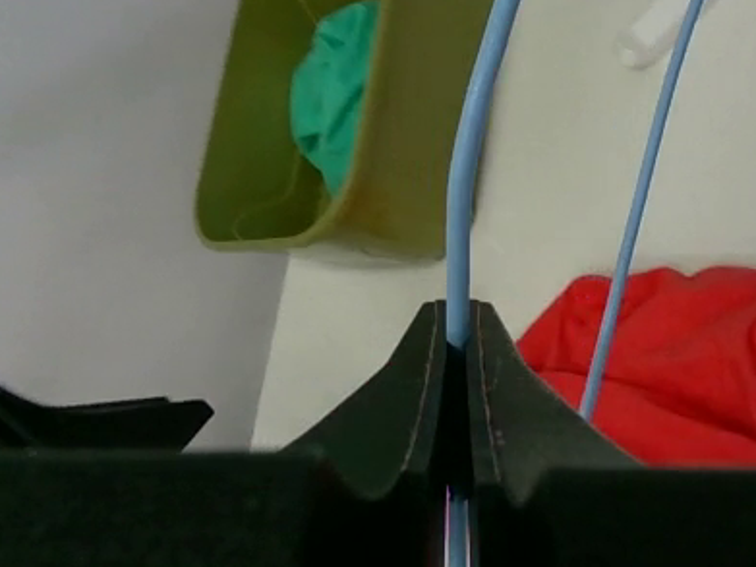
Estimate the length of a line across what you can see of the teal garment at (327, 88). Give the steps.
Physical span ≈ 17.2 cm
Edge pixels: (313, 165), (342, 9)
Span in pixels = √((342 - 313)² + (165 - 9)²) = 159 px
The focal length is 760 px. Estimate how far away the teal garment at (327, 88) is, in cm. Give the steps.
Depth = focal length · physical span / span in pixels = 760 · 17.2 / 159 = 82.2 cm
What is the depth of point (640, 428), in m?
0.52
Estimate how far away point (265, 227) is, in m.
0.83
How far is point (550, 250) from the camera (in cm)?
65.8
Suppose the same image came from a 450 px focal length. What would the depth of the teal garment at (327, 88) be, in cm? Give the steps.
Depth = focal length · physical span / span in pixels = 450 · 17.2 / 159 = 48.7 cm
